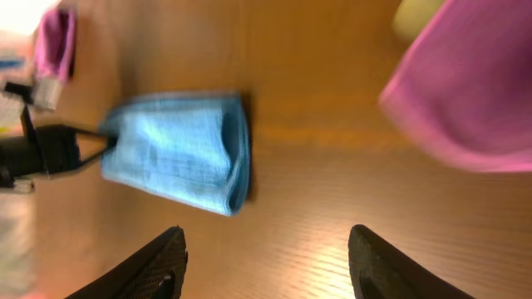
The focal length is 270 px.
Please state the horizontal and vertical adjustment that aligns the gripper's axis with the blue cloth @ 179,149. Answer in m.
0.092 metres to the left, then 0.053 metres down
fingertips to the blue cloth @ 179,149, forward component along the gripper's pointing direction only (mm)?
194 millimetres
